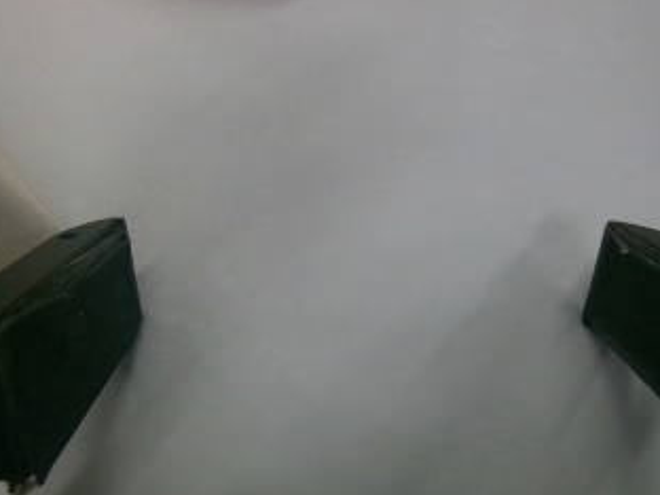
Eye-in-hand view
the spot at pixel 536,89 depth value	123 mm
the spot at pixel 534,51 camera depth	128 mm
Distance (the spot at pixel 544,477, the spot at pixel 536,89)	95 mm
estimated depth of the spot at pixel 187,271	100 mm
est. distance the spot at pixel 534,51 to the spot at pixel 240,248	99 mm
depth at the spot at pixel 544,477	86 mm
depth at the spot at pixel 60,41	125 mm
